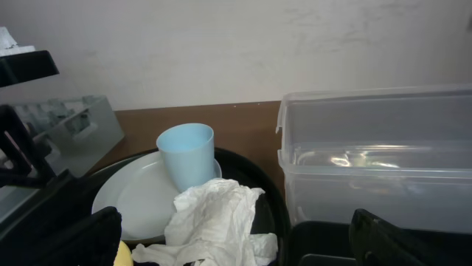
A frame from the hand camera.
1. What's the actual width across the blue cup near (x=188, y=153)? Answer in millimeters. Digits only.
66
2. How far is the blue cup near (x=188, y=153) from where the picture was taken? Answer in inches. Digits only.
11.4
